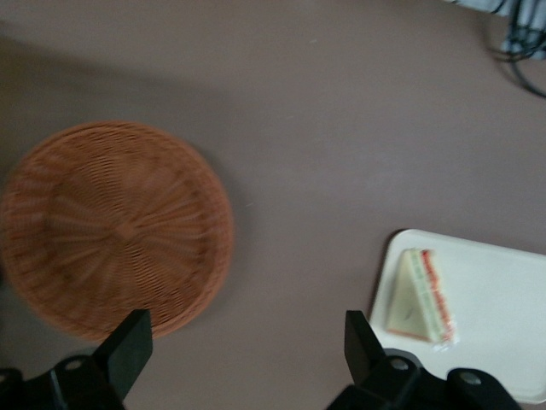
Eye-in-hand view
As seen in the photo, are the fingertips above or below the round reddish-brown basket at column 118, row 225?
Below.

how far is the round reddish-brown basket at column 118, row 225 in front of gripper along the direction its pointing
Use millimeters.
302 mm.

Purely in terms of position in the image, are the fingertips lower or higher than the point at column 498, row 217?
Lower.

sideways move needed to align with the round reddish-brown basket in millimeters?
207 mm left.

